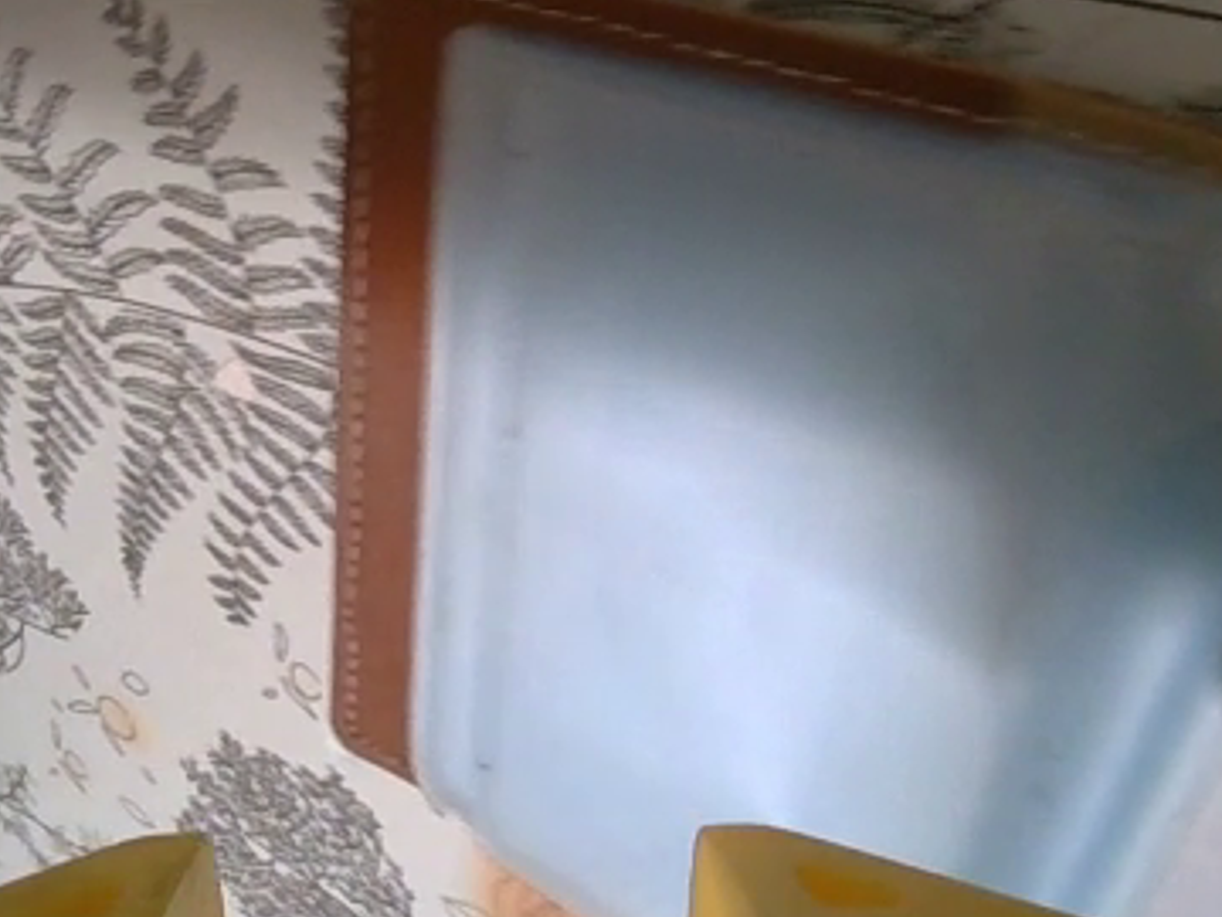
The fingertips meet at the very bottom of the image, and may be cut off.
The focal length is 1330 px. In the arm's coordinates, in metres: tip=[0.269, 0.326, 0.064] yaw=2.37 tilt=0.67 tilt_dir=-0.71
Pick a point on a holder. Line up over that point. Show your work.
Holder: pixel (840, 490)
Where the gripper would land: (733, 601)
Error right in the image ≈ 0.009 m
Error up in the image ≈ 0.015 m
Image right, in the arm's axes = (cos(yaw), sin(yaw)) = (cos(2.37), sin(2.37)) = (-0.717, 0.697)
Image up, in the arm's axes = (-sin(yaw), cos(yaw)) = (-0.697, -0.717)
Move = error right * image right + error up * image up = 0.009 * (-0.717, 0.697) + 0.015 * (-0.697, -0.717) = (-0.017, -0.004) m
New position = tip + move = (0.269, 0.326) + (-0.017, -0.004) = (0.252, 0.322) m
Distance to move = sqrt((-0.017)^2 + (-0.004)^2) = 0.017 m
Lined up to begin with (within 0.02 m)? 0.017 < 0.02, so yes
